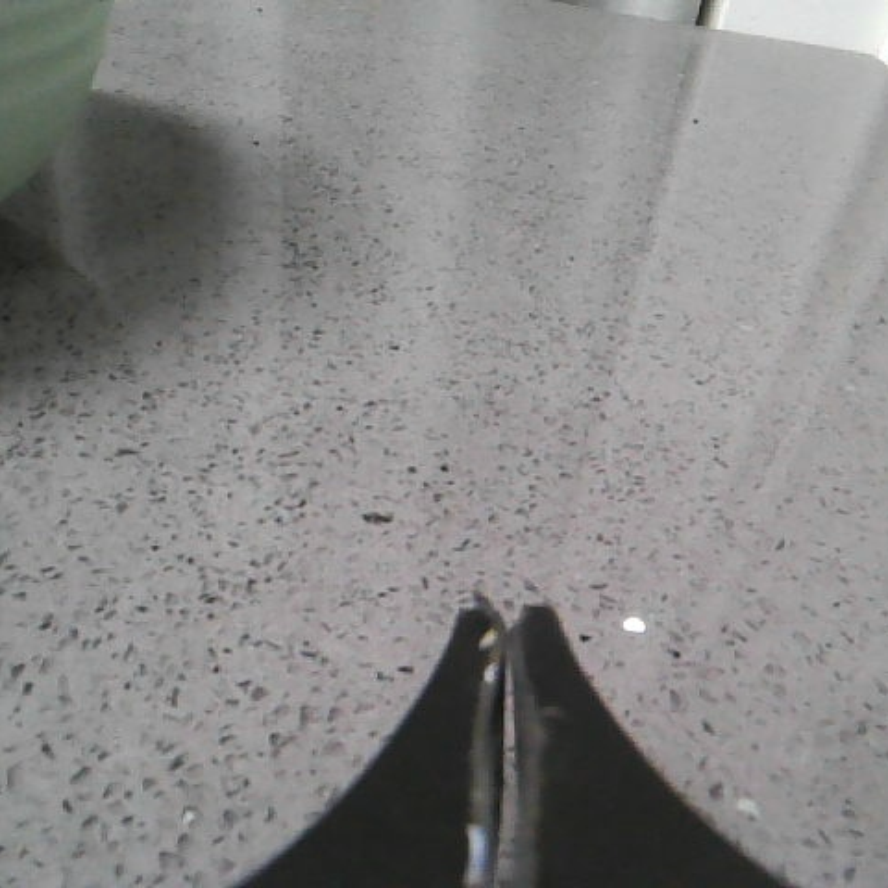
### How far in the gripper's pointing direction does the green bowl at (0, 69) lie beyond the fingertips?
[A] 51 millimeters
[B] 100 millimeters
B

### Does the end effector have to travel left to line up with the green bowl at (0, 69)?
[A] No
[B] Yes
B

